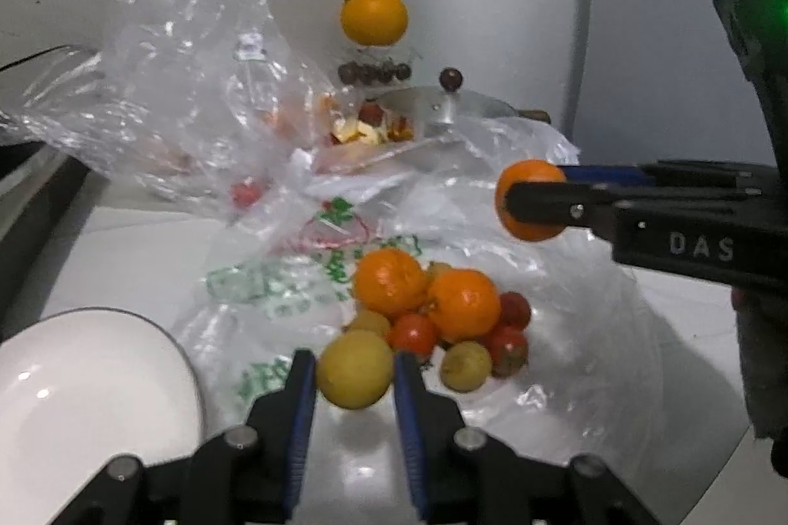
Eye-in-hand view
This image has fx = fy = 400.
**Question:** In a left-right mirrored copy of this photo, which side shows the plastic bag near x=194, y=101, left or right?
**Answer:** Right

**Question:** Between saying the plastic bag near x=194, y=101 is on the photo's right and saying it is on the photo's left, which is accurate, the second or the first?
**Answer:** The second

